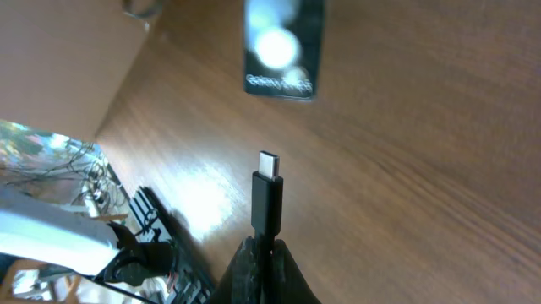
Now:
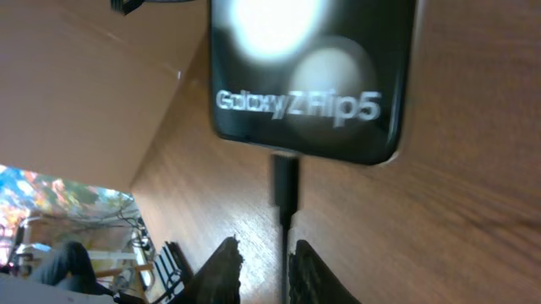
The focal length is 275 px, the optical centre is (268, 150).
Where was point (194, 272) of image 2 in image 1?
[168, 211]
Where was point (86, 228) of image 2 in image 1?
[31, 179]
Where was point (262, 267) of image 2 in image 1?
[230, 204]
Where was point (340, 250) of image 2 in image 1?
[293, 189]
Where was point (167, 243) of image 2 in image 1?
[141, 187]
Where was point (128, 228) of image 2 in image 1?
[79, 181]
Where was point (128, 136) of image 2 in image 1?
[92, 85]
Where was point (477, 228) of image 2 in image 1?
[385, 172]
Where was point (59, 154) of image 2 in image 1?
[17, 99]
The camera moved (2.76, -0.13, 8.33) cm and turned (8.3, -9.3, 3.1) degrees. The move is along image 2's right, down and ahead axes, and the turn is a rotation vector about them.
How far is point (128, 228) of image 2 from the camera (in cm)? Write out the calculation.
In image 1: (79, 181)
Lens distortion: small
With the camera's turn undone = (79, 181) rotated by (-8.3, 9.3, -3.1) degrees = (137, 226)
Parallax in x = 137 - 128 = 9 px, too small to triangulate
Depth by eye ~ 237.5 cm
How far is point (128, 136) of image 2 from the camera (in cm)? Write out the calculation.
In image 1: (92, 85)
Lens distortion: small
With the camera's turn undone = (92, 85) rotated by (-8.3, 9.3, -3.1) degrees = (150, 137)
Parallax in x = 150 - 128 = 22 px
Pixels from centre = 150 - 268 = -118 px
Depth = (focal length * move right - pixels from centre * move ahead) / parallax = (275 * 2.76 - (-118) * 8.33) / 22 = (759 - (-982.94)) / 22 = 1741.94 / 22 = 79.2 cm
